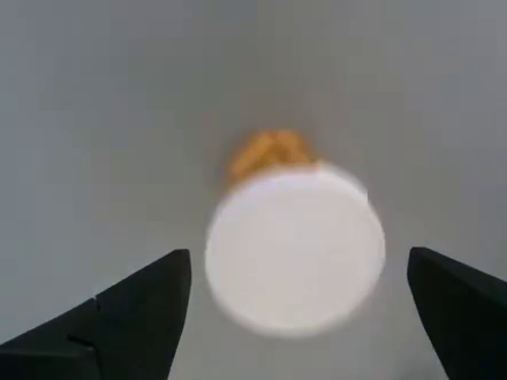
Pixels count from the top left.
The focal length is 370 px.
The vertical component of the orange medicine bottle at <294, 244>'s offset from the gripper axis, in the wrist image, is 0.012m up.
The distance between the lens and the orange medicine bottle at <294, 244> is 0.097m.
